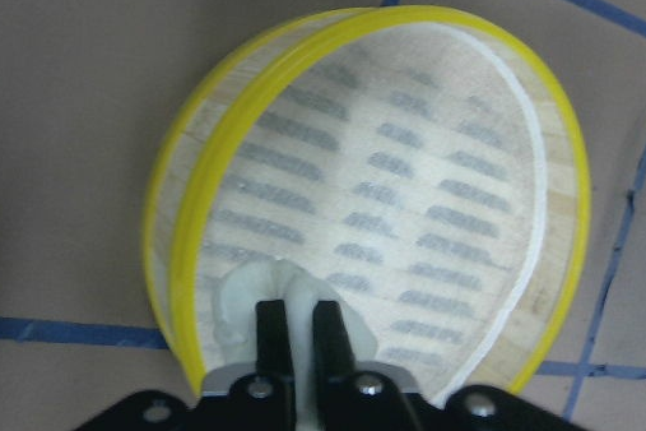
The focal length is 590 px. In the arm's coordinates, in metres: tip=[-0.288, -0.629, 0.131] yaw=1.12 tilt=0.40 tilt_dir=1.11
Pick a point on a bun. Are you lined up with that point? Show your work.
Bun: pixel (251, 292)
Where the gripper would land: (168, 221)
Offset right in the picture ≈ -0.007 m (measured in the arm's xy plane; from this camera angle, the point appears right of the landing spot)
Offset up in the picture ≈ 0.011 m (measured in the arm's xy plane; from this camera angle, the point appears below the landing spot)
Picture right, in the arm's axes = (cos(yaw), sin(yaw)) = (cos(1.12), sin(1.12)) = (0.436, 0.900)
Picture up, in the arm's axes = (-sin(yaw), cos(yaw)) = (-0.900, 0.436)
Move = offset right × picture right + offset up × picture up = -0.007 × (0.436, 0.900) + 0.011 × (-0.900, 0.436) = (-0.013, -0.002) m
Target = tip + move = (-0.288, -0.629) + (-0.013, -0.002) = (-0.301, -0.631) m
Distance to move = √((-0.013)² + (-0.002)²) = 0.013 m
Lined up (within 0.02 m)? 0.013 < 0.02, so yes
